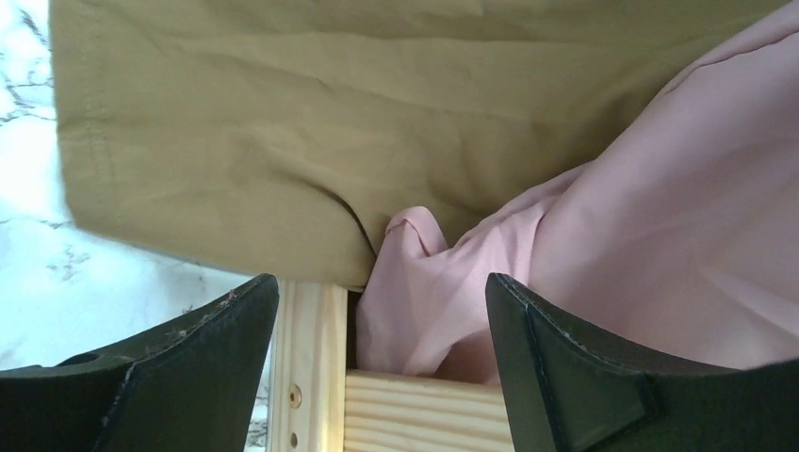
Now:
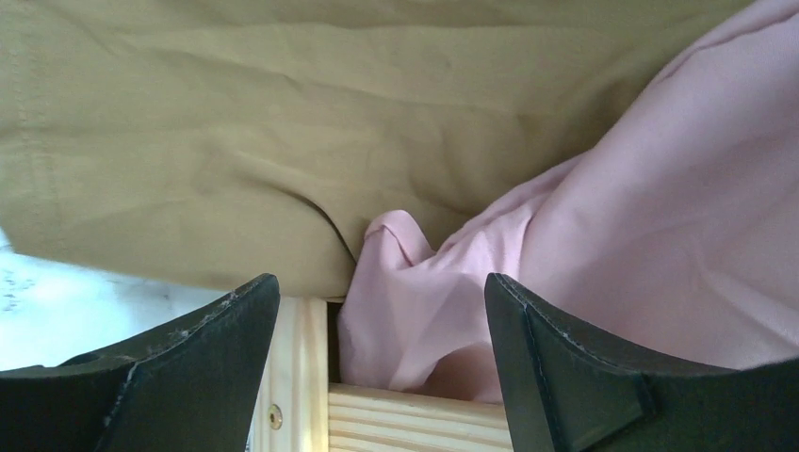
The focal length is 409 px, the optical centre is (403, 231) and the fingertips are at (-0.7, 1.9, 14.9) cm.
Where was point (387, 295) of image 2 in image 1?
[406, 284]
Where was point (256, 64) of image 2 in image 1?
[293, 69]
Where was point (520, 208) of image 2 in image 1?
[532, 207]
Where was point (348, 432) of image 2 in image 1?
[363, 412]
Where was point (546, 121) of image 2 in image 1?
[558, 128]
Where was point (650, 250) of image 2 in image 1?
[651, 247]
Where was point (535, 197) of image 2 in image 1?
[546, 198]
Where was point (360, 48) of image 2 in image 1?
[388, 57]
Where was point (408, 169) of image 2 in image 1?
[428, 170]
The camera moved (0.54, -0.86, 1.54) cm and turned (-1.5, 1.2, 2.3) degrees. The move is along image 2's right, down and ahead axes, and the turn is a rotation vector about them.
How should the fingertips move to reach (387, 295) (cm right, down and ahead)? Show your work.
Same point in image 1: (406, 284)
Lens distortion: small
With the camera's turn undone = (406, 284) rotated by (1.5, -1.2, -2.3) degrees = (399, 273)
Shift in y = 273 − 295 = -22 px
Pixels from centre = 273 − 231 = 42 px
Depth = (focal length × move down − pixels from centre × move ahead) / shift = (409 × (-0.86) − 42 × 1.54) / (-22) = (-351.74 − 64.68) / (-22) = -416.42 / (-22) = 18.9 cm
Right of the camera = (x − centre x) × depth / focal length = (387 − 403) × 18.9 / 409 = -0.7 cm
Down from the camera = (y − centre y) × depth / focal length = (295 − 231) × 18.9 / 409 = 3.0 cm
From the fingertips = (right, down, depth) − fingertips = (-0.7, 3.0, 18.9) − (-0.7, 1.9, 14.9) = (0.0, 1.1, 4.0) cm
Between the fingers? no
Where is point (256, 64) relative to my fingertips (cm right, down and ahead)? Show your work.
Same point in image 1: (293, 69)
Lens distortion: small
With the camera's turn undone = (293, 69) rotated by (1.5, -1.2, -2.3) degrees = (276, 60)
Shift in x = 276 − 256 = 20 px
Pixels from centre = 276 − 403 = -127 px
Depth = (focal length × move right − pixels from centre × move ahead) / shift = (409 × 0.54 − (-127) × 1.54) / 20 = (220.86 − (-195.58)) / 20 = 416.44 / 20 = 20.8 cm
Right of the camera = (x − centre x) × depth / focal length = (256 − 403) × 20.8 / 409 = -7.5 cm
Down from the camera = (y − centre y) × depth / focal length = (64 − 231) × 20.8 / 409 = -8.5 cm
From the fingertips = (right, down, depth) − fingertips = (-7.5, -8.5, 20.8) − (-0.7, 1.9, 14.9) = (-6.8, -10.4, 5.9) cm
Between the fingers? no
